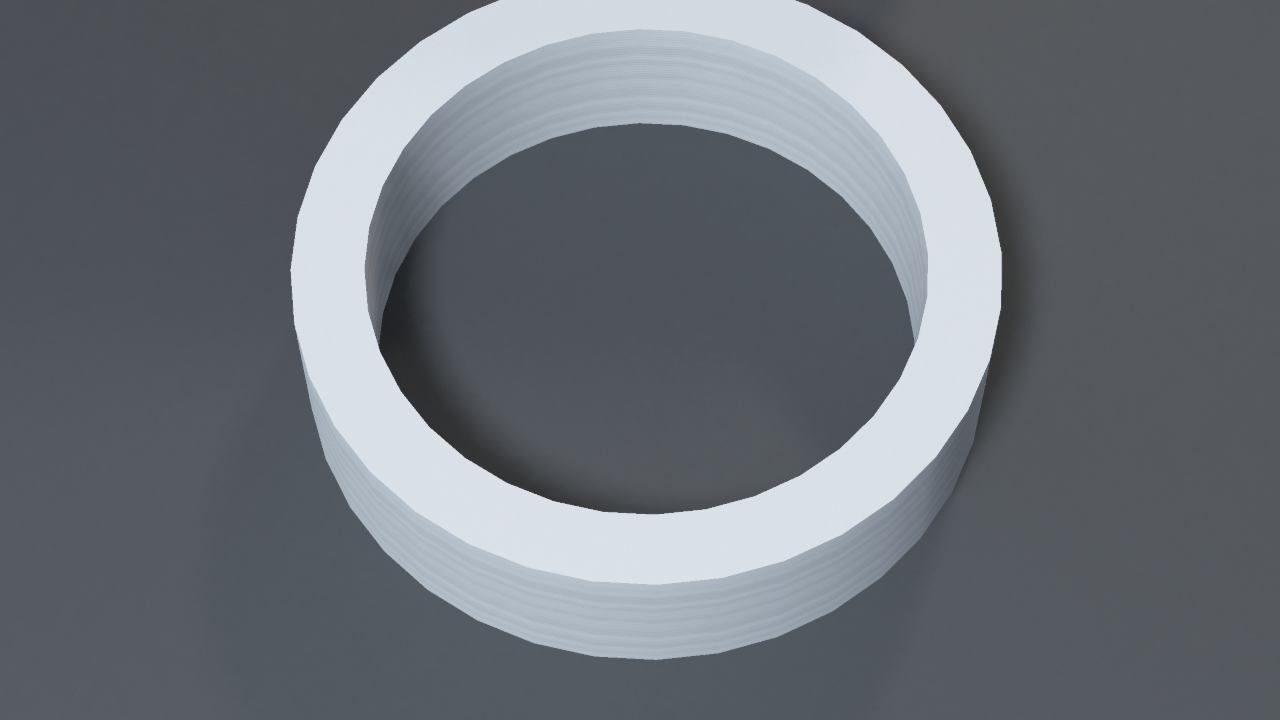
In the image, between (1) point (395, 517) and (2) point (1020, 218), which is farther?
(2) point (1020, 218)

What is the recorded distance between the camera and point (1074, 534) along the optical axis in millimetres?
420

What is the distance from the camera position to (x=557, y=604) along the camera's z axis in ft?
1.311

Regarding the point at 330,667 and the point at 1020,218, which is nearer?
the point at 330,667

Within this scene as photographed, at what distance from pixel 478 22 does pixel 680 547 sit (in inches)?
3.40

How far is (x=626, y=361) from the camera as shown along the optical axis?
17.07 inches

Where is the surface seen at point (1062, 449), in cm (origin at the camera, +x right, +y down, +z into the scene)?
(5.9, 1.2, 42.7)

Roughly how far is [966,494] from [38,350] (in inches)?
5.21

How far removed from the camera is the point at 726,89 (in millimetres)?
442

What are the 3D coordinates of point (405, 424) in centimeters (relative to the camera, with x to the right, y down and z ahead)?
(-3.1, 0.8, 40.2)

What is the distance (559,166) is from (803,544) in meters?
0.083

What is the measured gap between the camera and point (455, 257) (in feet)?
1.450

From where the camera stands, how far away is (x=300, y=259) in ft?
1.358

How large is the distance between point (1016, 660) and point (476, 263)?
3.80 inches

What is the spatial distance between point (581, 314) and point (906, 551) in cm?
5.8

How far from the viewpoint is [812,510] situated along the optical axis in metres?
0.395

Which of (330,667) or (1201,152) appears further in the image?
(1201,152)

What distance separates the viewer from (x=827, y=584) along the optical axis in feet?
1.331

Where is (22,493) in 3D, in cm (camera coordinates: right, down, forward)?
(-8.5, 1.8, 42.4)

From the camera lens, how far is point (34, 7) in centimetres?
46.3

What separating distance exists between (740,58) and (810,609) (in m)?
0.080
